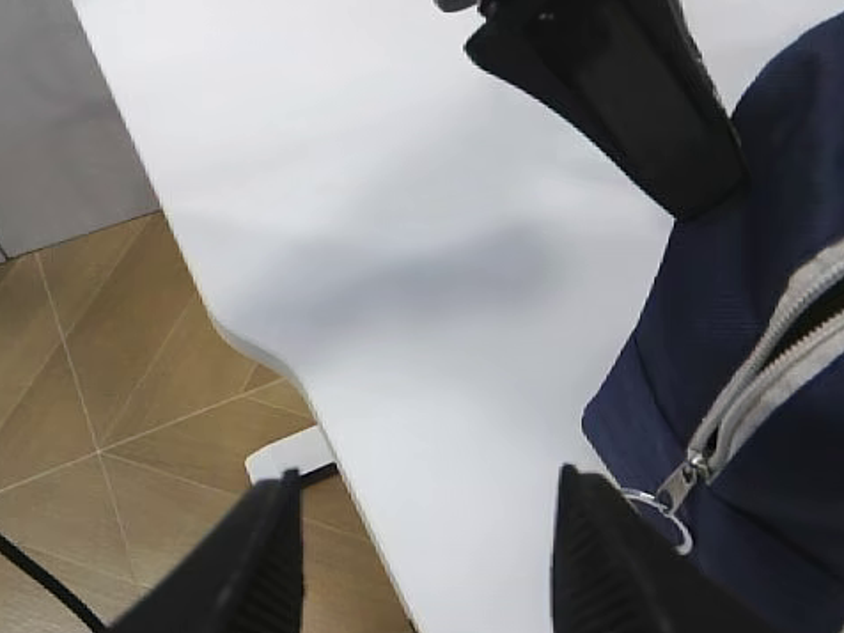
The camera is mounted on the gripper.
Suppose a robot drags the bag near (797, 398) a little to the right. Relative to the image, is that toward the centre or away from the centre? Answer in JSON.

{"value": "away from the centre"}

Where should a robot be, left or right of the bag near (797, 398), to push it away from the side edge of the picture it's nearest? Answer in JSON.

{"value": "right"}

